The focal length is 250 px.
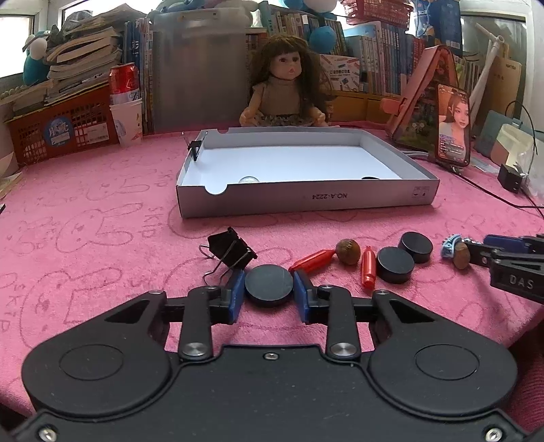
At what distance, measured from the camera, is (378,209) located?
270 mm

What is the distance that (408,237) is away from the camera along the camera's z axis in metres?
0.21

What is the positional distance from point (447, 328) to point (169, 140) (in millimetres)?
551

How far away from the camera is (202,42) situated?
48.7 cm

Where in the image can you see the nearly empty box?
(306,201)

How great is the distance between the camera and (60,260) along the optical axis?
0.589 ft

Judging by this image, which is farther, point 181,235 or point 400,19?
point 400,19

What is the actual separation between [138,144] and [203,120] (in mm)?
164

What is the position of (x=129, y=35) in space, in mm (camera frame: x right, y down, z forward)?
(-332, -416, 411)

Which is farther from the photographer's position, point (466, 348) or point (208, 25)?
point (208, 25)

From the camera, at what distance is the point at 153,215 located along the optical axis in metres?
0.25

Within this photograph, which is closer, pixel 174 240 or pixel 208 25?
pixel 174 240

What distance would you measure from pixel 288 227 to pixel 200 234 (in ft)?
0.27

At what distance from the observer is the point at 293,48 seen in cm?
43.5

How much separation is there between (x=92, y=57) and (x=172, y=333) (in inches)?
24.17

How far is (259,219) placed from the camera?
248 millimetres

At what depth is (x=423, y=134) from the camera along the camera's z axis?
0.47 meters

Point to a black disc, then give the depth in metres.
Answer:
(269,285), 0.163 metres

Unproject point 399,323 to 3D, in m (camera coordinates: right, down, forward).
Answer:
(0.041, 0.035, 0.068)
